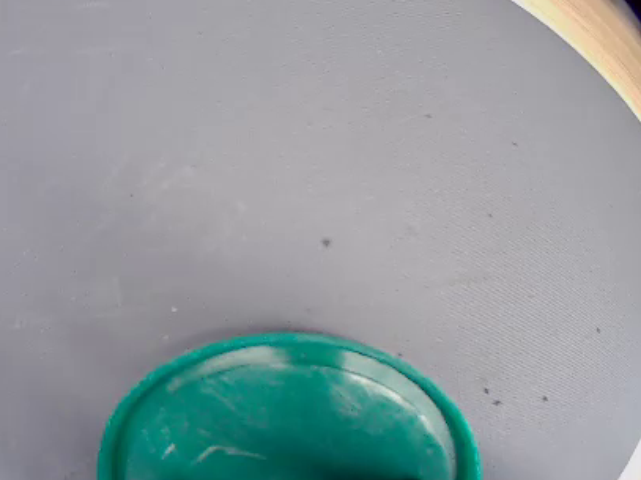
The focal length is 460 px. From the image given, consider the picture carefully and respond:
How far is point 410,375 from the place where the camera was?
0.265ft

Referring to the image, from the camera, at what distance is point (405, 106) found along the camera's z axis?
0.280 ft

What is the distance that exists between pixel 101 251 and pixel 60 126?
3.4cm

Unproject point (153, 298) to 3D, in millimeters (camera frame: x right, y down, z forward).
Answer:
(-33, 11, 84)

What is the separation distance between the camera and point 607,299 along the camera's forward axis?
8.2 centimetres

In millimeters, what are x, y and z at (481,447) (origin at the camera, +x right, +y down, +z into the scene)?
(37, 45, 81)

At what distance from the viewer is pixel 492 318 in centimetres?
8.3

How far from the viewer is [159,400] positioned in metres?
0.079

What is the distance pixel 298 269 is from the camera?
84mm

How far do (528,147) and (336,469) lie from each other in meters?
0.080

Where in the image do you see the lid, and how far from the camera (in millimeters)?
(243,417), 79 millimeters

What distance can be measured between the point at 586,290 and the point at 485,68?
0.057m

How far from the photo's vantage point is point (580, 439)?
80 millimetres

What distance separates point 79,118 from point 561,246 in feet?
0.375

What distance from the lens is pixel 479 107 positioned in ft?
0.280
